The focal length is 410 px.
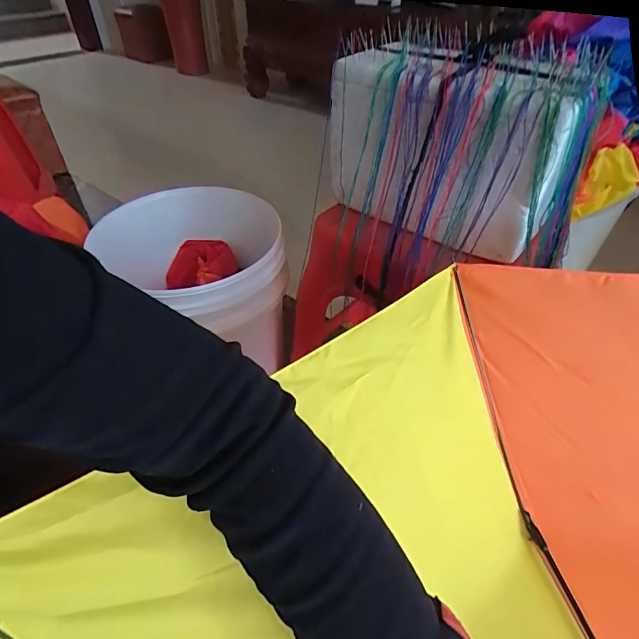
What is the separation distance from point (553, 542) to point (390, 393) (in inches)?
6.30

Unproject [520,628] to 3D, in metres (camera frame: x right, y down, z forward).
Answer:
(0.132, 0.203, 0.269)

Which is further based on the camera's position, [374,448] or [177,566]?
[374,448]

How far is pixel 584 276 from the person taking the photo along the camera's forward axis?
307 mm

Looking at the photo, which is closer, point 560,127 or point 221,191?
point 560,127

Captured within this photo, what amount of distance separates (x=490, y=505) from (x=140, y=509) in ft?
0.790

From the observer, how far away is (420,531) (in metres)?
0.288

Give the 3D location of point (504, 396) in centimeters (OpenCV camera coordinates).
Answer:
(14.5, 6.1, 32.0)

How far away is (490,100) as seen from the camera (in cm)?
38.0

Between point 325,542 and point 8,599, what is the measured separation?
0.165 meters

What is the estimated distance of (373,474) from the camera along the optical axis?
28.7cm

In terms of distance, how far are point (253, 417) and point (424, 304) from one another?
175mm

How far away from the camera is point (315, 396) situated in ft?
0.916

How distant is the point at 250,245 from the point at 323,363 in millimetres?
621

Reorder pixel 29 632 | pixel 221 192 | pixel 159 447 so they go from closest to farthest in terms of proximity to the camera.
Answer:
pixel 159 447
pixel 29 632
pixel 221 192

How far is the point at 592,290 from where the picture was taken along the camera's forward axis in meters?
0.307

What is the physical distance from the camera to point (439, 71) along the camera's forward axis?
1.363ft

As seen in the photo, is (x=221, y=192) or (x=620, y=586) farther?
(x=221, y=192)

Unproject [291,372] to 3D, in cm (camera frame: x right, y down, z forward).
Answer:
(-1.9, 3.6, 27.8)

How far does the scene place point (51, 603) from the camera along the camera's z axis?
0.688 ft

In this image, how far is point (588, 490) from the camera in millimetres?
295

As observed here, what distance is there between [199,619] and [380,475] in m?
0.138

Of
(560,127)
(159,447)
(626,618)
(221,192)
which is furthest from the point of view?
(221,192)
